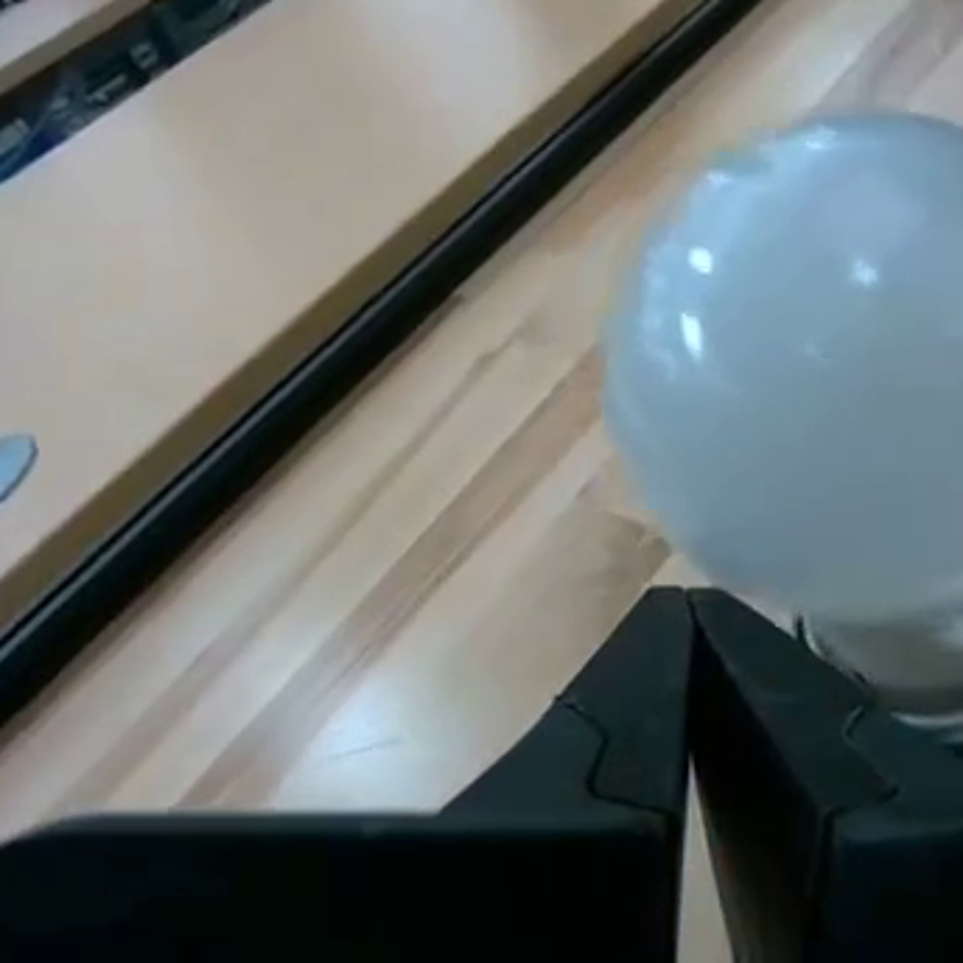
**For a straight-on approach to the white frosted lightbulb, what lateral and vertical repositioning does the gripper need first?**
Right by 18 mm, up by 30 mm.

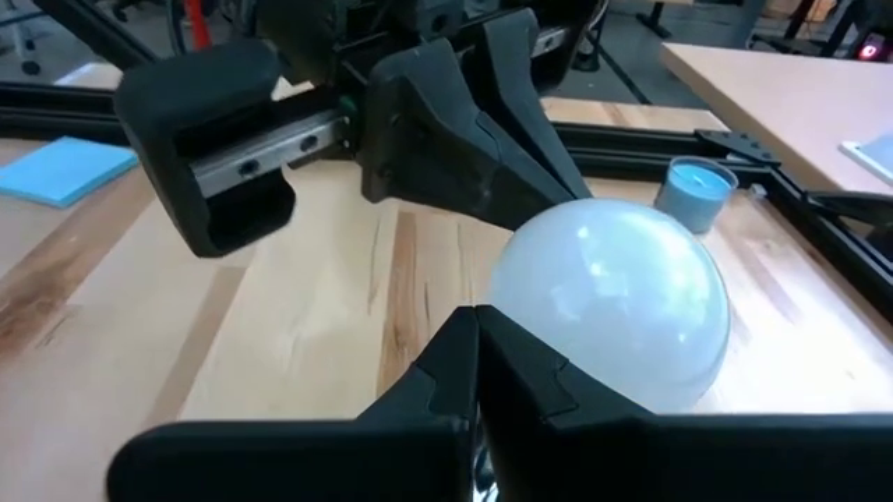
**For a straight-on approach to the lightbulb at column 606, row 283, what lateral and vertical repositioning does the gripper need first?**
Right by 30 mm, up by 8 mm.

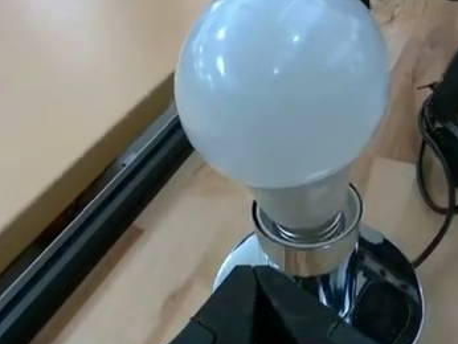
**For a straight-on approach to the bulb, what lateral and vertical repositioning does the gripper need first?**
Right by 5 mm, up by 52 mm.

